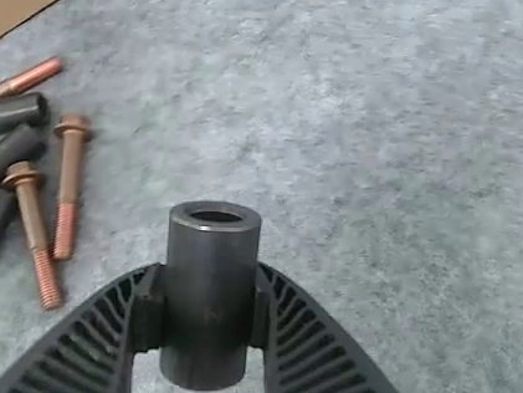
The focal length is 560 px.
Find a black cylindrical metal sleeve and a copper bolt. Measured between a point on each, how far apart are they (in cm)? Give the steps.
Black cylindrical metal sleeve: at (213, 235), depth ≈ 11.4 cm
Copper bolt: at (22, 177), depth ≈ 27.5 cm
Offset across the image ≈ 10.2 cm
Depth offset = 27.5 - 11.4 = 16.1 cm
Distance = √(offset across the image² + depth offset²) = √(10.2² + 16.1²) = 19.1 cm
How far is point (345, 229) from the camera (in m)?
0.25
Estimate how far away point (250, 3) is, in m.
0.32
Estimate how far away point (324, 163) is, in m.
0.27
